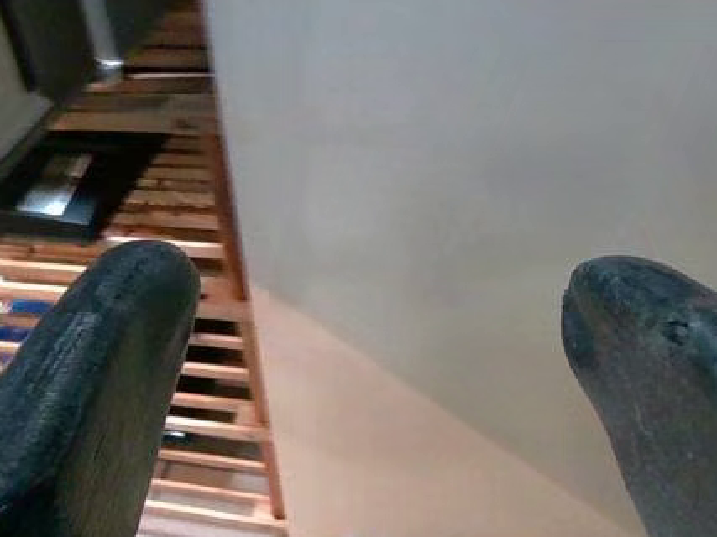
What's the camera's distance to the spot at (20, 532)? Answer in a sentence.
The depth is 0.056 metres.
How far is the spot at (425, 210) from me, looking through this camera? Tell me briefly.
Close to 0.402 metres.
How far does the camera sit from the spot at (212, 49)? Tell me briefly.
0.353 metres, roughly.
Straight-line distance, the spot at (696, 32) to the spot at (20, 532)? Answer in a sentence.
It comes to 0.341 metres.
